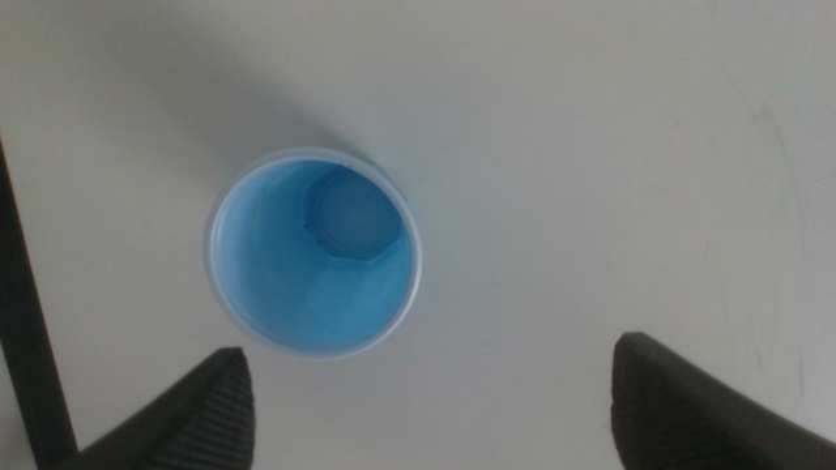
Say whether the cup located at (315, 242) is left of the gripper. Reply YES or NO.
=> YES
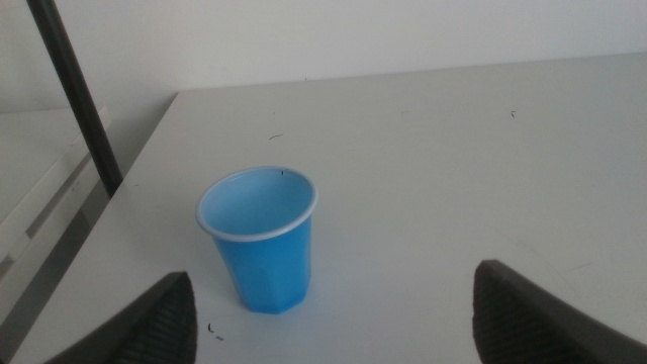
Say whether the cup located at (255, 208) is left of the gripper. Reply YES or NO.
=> YES
